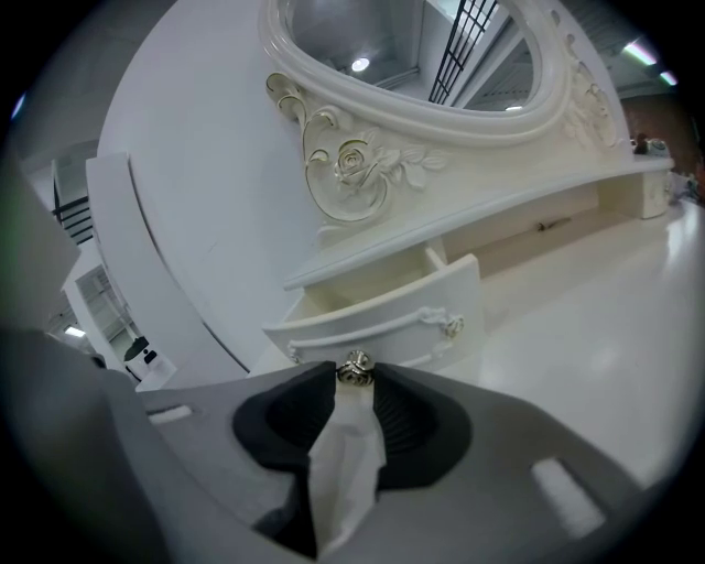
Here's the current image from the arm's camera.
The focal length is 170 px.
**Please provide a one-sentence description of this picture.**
A gripper with black fingertips is positioned at an open drawer of an ornate white dressing table with a mirror above it.

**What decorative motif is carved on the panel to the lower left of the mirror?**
It is a raised rose with leaves and curling scrolls.

**distance from point [237, 285] to the point seen at [380, 321]? Reply in plain English.**
It comes to 20.1 inches.

**Estimate the distance between the camera and point [477, 300]. Reply in plain English.**
About 3.6 inches from the camera.

**Check whether the distance from the camera to the point seen at [380, 321] is below 2.5 inches. (yes/no)**
No

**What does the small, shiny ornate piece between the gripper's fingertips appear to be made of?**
Silver-coloured metal

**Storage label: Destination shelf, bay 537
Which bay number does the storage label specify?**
Bay 537

